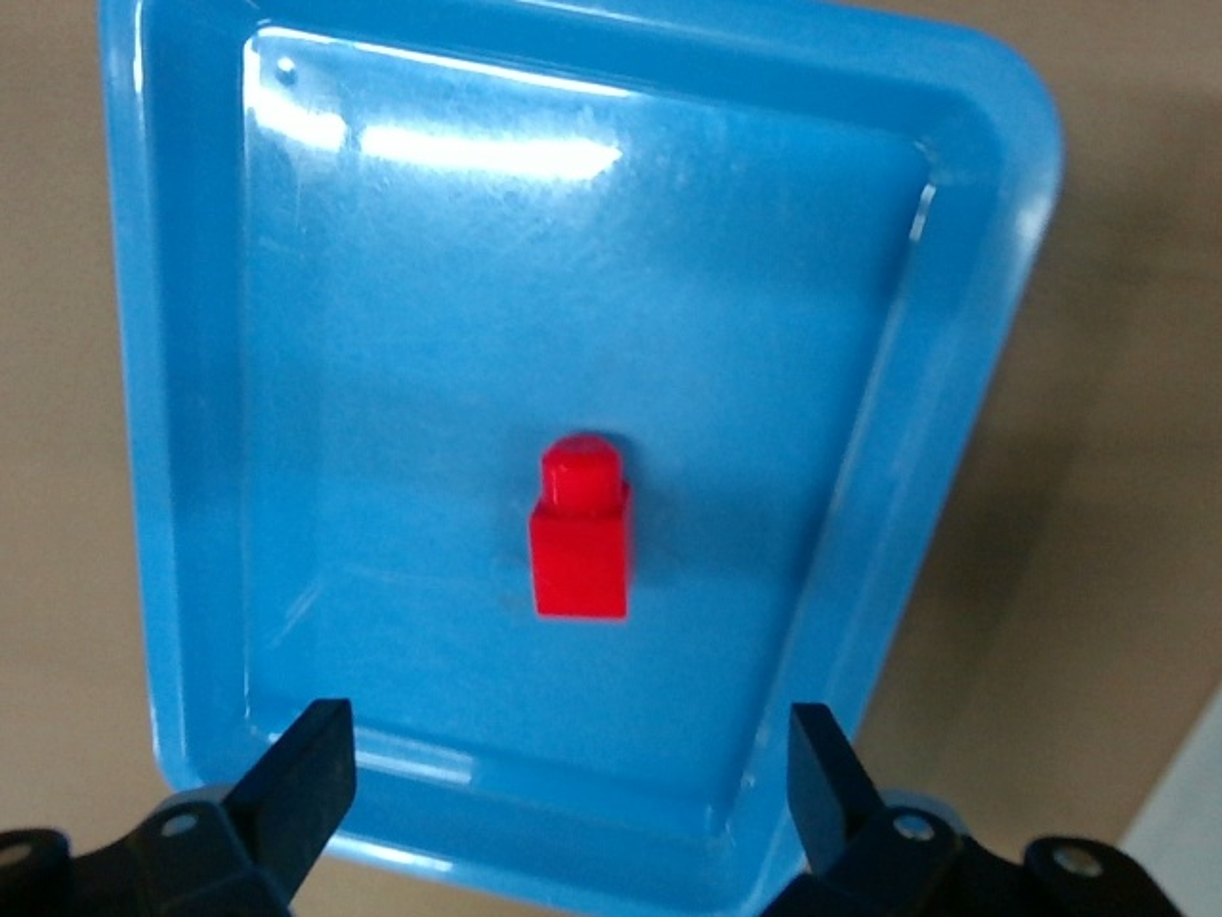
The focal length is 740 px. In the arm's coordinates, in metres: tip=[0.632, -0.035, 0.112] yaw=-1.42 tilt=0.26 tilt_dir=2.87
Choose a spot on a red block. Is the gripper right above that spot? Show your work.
Red block: pixel (583, 514)
Where the gripper would land: (613, 573)
Gap right in the image: about -0.010 m
Gap up in the image: about 0.019 m
Image right, in the arm's axes = (cos(yaw), sin(yaw)) = (cos(-1.42), sin(-1.42)) = (0.150, -0.989)
Image up, in the arm's axes = (-sin(yaw), cos(yaw)) = (0.989, 0.150)
Move = gap right * image right + gap up * image up = -0.010 * (0.150, -0.989) + 0.019 * (0.989, 0.150) = (0.017, 0.013) m
New position = tip + move = (0.632, -0.035) + (0.017, 0.013) = (0.649, -0.022) m
Length of the move = sqrt(0.017^2 + 0.013^2) = 0.021 m
Lined up (within 0.02 m)? 0.021 >= 0.02, so no
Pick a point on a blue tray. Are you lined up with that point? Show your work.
Blue tray: pixel (440, 237)
Where the gripper would land: (613, 573)
Gap right in the image: about -0.058 m
Gap up in the image: about 0.106 m
Image right, in the arm's axes = (cos(yaw), sin(yaw)) = (cos(-1.42), sin(-1.42)) = (0.150, -0.989)
Image up, in the arm's axes = (-sin(yaw), cos(yaw)) = (0.989, 0.150)
Move = gap right * image right + gap up * image up = -0.058 * (0.150, -0.989) + 0.106 * (0.989, 0.150) = (0.096, 0.073) m
New position = tip + move = (0.632, -0.035) + (0.096, 0.073) = (0.728, 0.038) m
Length of the move = sqrt(0.096^2 + 0.073^2) = 0.121 m
Lined up (within 0.02 m)? 0.121 >= 0.02, so no
